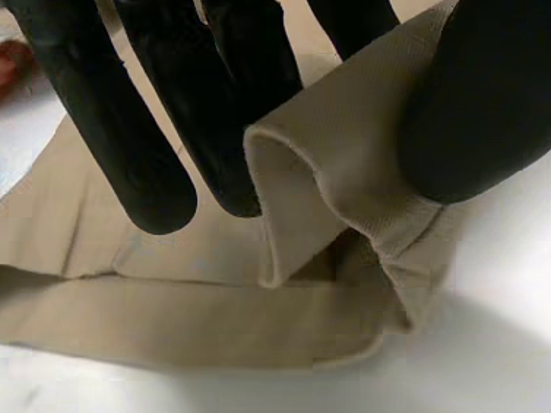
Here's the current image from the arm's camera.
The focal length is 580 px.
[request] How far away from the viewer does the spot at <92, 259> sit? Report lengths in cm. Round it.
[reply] 24
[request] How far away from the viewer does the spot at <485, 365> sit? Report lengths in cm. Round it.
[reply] 15
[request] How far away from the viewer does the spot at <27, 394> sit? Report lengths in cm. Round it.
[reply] 20
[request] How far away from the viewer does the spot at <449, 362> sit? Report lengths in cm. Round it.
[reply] 16
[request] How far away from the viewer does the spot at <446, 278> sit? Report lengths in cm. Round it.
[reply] 17
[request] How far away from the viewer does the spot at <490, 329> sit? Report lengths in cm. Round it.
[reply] 16
